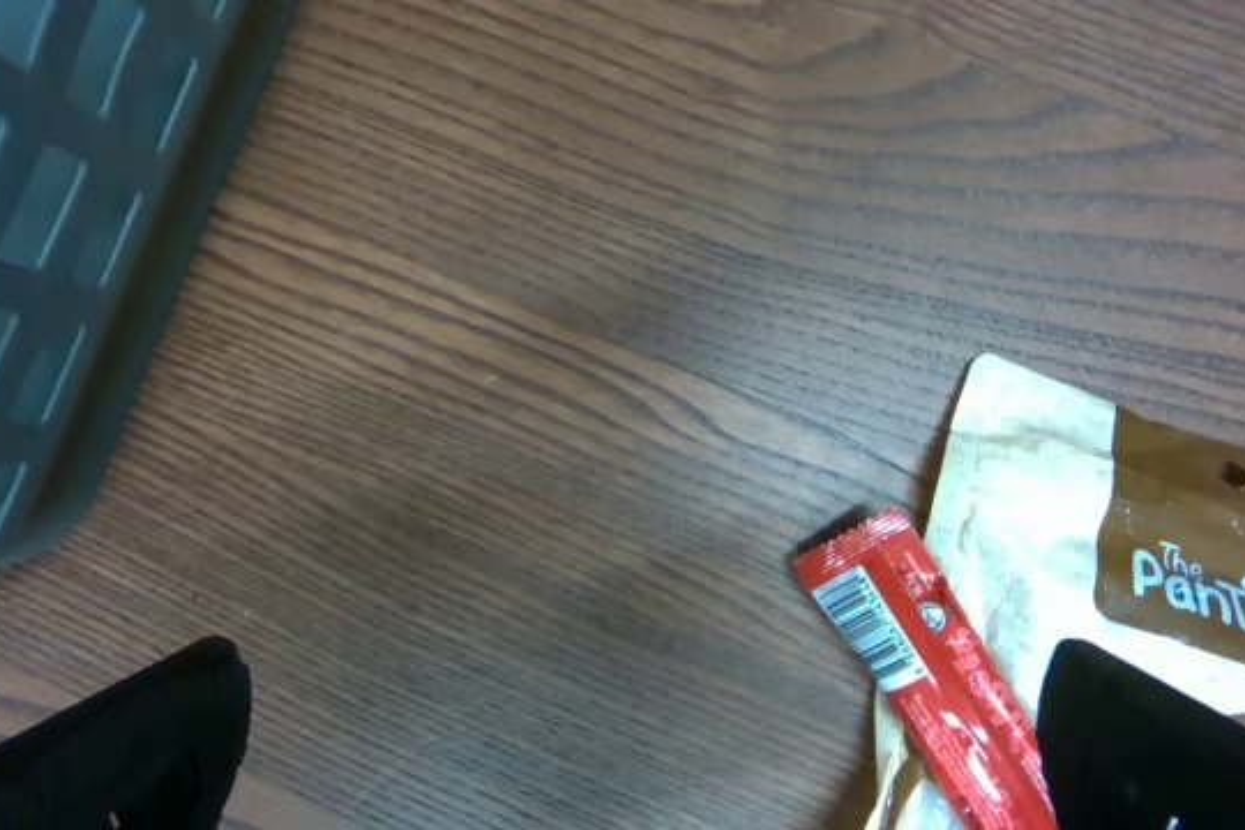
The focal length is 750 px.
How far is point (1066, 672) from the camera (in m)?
0.087
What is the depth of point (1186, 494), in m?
0.207
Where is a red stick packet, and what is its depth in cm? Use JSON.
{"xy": [870, 575], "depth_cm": 20.6}
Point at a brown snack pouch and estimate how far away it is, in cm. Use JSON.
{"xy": [1163, 542], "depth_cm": 20.0}
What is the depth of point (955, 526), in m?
0.208
